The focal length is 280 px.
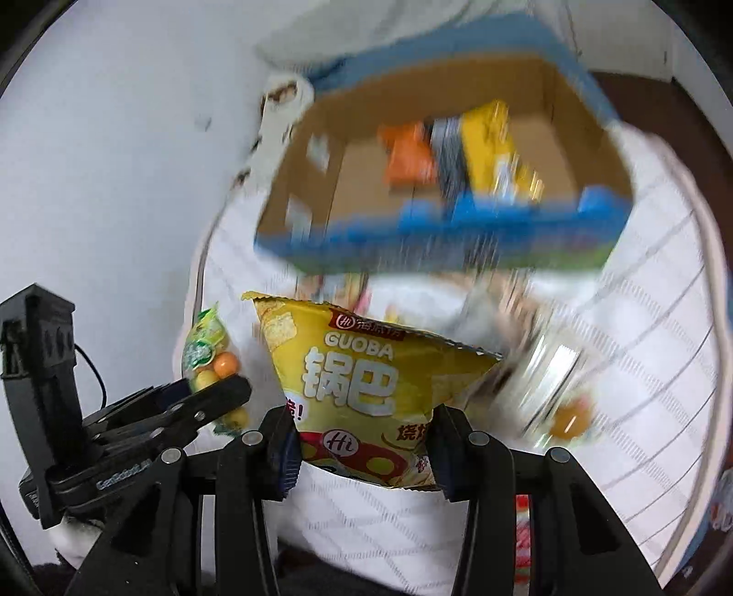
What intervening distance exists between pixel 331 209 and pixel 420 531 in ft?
1.374

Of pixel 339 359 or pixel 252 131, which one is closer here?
pixel 339 359

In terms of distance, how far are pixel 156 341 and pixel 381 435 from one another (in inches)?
39.60

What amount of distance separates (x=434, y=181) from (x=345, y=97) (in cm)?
16.7

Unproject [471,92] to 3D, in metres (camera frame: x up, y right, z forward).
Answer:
(0.263, 0.130, 0.251)

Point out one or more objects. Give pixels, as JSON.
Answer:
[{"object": "pale wall", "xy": [114, 138]}]

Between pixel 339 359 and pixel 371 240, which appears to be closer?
pixel 339 359

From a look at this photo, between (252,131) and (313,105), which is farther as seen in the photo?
(252,131)

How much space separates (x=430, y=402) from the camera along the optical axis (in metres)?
0.088

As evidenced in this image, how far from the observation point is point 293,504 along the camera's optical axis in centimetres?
32.8

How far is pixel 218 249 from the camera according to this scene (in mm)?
461

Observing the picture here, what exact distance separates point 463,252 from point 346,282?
0.145 metres

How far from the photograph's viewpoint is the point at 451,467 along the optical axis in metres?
0.070

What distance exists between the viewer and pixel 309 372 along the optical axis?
90 millimetres

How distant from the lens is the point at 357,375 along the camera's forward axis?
88 millimetres

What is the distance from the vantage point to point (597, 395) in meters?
0.175

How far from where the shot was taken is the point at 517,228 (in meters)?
0.168

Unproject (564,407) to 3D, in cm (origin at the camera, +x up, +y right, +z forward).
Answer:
(-8.6, 17.4, 19.1)
